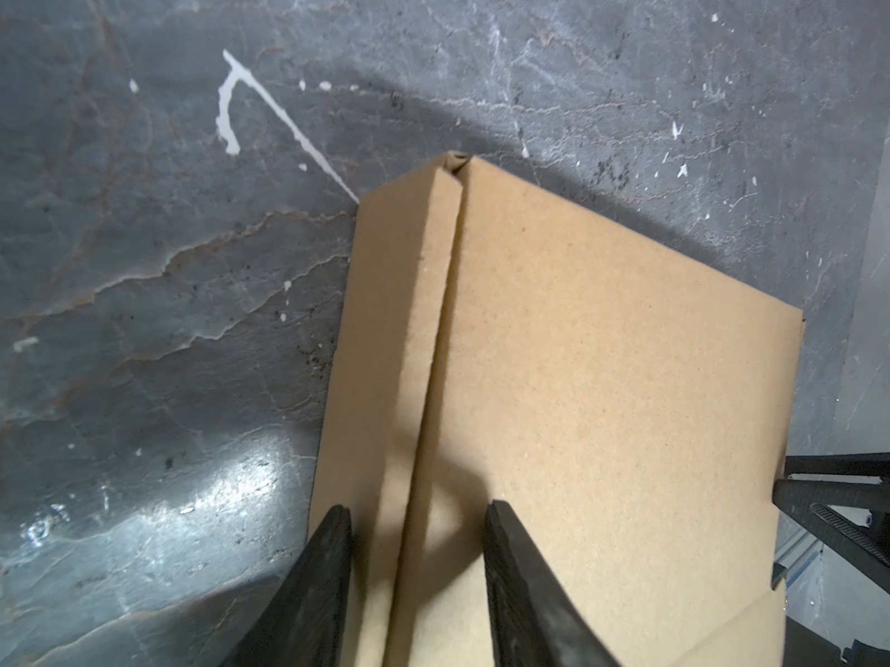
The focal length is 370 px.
From the jaws, how far left or right is the cardboard at (598, 404)? Tell me briefly.
Best guess: 2.2 inches to the right.

what depth is the cardboard at (598, 404) at
Tell me briefly.
Around 4.6 inches.

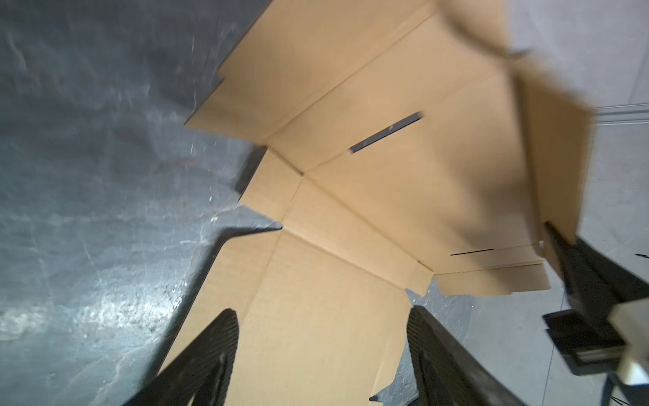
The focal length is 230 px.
From the jaws, how far left or right is the cardboard at (438, 202)? Tell me briefly.
Best guess: 4.6 inches to the right.

what depth is the cardboard at (438, 202) at
Tell me briefly.
Around 9.1 inches.

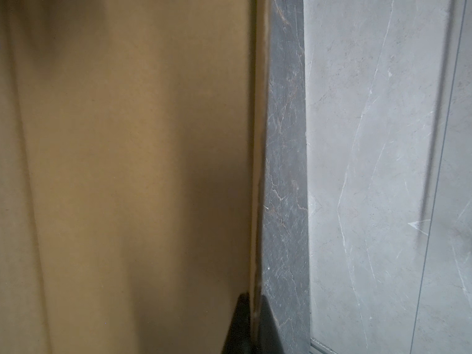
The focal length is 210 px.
From the jaws, how far left or right is the cardboard at (111, 102)? Tell me briefly.
Best guess: 2.7 inches to the left.

what depth is the cardboard at (111, 102) at
Tell me briefly.
Around 3.8 inches.

